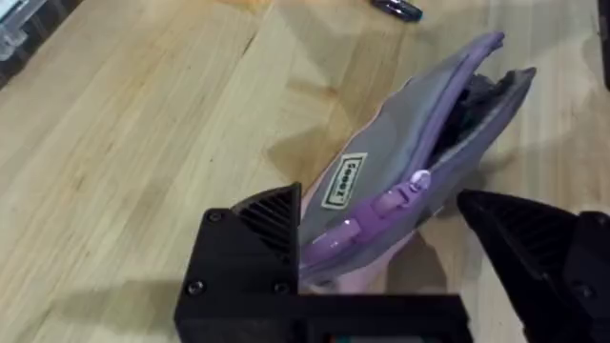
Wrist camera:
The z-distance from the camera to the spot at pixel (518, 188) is 31.9 centimetres.
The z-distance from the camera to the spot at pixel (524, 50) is 39.6 centimetres.
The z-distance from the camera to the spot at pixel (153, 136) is 25.9 centimetres.
